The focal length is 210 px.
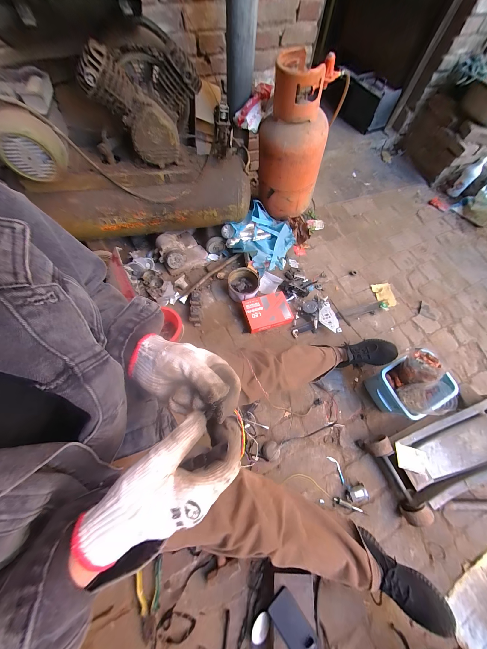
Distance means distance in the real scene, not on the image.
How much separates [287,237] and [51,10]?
38.98 inches

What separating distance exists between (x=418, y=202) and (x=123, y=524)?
6.794 ft

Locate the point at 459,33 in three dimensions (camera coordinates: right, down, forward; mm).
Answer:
(1254, -1689, 1244)

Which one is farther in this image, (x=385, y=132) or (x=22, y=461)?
(x=385, y=132)

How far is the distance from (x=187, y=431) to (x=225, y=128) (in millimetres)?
1040

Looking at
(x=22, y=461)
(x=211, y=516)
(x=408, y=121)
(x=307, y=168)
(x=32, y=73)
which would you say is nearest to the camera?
(x=22, y=461)

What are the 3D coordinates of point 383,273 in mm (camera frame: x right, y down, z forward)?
(765, -280, 1176)

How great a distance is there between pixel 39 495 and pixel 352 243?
1.493m

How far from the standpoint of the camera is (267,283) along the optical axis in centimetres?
110.7

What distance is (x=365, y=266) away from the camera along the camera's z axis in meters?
1.183

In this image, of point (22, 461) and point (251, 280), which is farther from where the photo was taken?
point (251, 280)

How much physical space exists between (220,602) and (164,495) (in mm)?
818

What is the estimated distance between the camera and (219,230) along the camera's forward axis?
1.122 m

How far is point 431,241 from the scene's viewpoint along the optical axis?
51.49 inches

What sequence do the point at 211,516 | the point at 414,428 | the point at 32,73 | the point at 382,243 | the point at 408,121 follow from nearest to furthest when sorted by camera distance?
the point at 211,516 < the point at 32,73 < the point at 414,428 < the point at 382,243 < the point at 408,121

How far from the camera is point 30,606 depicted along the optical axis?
17.0cm

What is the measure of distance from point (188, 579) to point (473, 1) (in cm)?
304.1

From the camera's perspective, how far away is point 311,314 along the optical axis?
3.341 feet

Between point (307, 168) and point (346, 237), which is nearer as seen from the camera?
point (307, 168)

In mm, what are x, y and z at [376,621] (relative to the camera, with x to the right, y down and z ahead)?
(389, 871, 630)

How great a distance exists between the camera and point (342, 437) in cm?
84.5

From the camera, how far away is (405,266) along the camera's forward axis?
3.980 feet

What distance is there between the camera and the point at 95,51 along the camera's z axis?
53.5 centimetres
